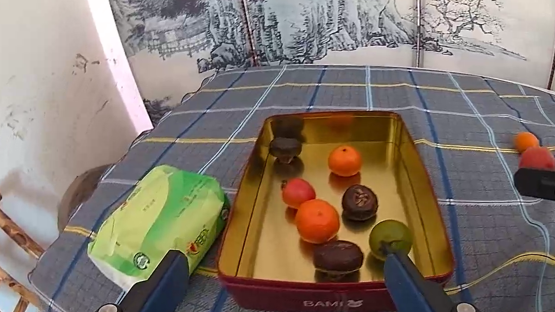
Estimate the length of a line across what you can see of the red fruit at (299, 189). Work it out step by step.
Actual size ≈ 3.1 cm
Endpoints: (283, 199), (310, 184)
Size in the image = √((310 - 283)² + (199 - 184)²) = 31 px
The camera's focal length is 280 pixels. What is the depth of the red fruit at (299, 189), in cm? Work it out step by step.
Distance = focal length · actual size / size in the image = 280 · 3.1 / 31 = 28.0 cm
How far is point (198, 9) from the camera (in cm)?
69.2
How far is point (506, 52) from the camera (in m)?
0.564
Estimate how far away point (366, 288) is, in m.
0.169
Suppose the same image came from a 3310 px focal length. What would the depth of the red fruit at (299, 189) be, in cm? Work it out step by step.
Distance = focal length · actual size / size in the image = 3310 · 3.1 / 31 = 331.0 cm
